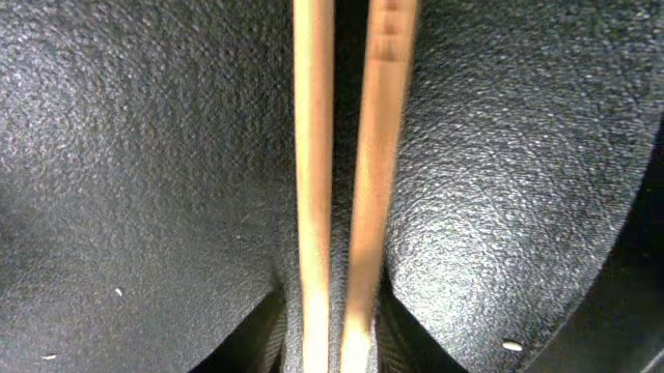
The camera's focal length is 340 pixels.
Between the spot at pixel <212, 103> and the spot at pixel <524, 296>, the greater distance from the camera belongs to the spot at pixel <524, 296>.
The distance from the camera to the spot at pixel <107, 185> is eight centimetres.
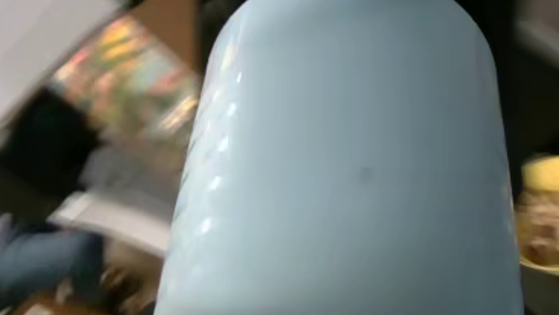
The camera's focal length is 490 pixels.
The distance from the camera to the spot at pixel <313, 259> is seven centimetres.
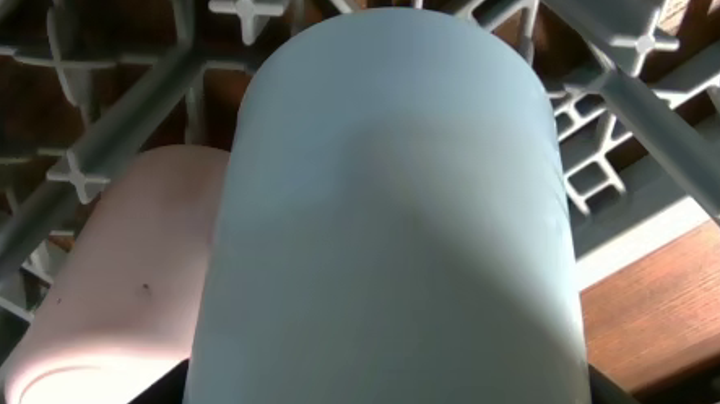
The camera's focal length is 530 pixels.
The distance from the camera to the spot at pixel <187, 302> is fourteen centimetres.
